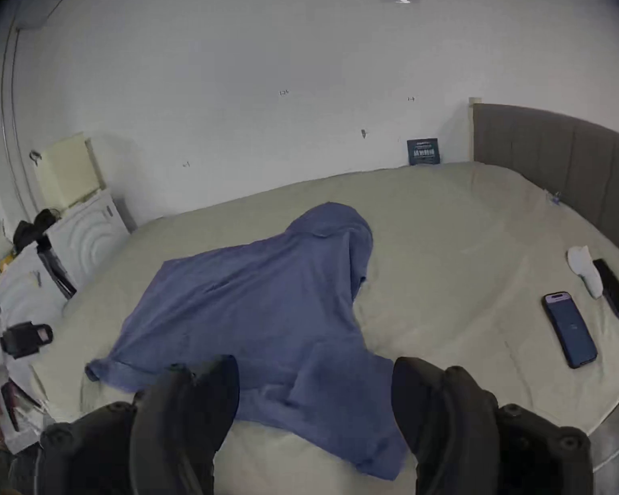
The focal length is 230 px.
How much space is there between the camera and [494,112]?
66.4 centimetres

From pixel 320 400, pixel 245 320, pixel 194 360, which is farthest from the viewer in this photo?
pixel 245 320

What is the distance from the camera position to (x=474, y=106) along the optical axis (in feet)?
2.603

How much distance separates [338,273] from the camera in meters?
0.417

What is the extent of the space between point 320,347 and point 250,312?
0.510 feet

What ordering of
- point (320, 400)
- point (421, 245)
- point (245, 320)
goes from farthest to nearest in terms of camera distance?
1. point (421, 245)
2. point (245, 320)
3. point (320, 400)

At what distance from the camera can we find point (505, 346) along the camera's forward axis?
223mm

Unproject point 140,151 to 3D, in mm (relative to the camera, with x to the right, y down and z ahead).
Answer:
(-1043, -604, 1083)

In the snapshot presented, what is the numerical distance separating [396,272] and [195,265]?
19.85 inches

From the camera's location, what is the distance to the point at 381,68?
846mm

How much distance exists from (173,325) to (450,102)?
4.738 feet

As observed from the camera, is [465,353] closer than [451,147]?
Yes

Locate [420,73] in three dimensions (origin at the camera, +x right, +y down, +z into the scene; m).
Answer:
(0.535, -0.870, 0.830)

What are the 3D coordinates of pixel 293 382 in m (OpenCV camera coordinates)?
(-0.023, 0.176, 0.264)

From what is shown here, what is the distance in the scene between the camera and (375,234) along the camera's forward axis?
1.748 ft

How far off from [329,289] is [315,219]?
0.255 meters

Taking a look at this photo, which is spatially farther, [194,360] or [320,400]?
[194,360]

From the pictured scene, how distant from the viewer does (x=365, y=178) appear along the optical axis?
3.129 feet

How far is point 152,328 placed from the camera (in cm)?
40.1

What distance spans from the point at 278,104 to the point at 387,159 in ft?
2.020

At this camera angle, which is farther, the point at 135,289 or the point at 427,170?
the point at 427,170

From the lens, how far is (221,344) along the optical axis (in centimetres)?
34.4

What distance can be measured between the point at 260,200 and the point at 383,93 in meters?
0.793
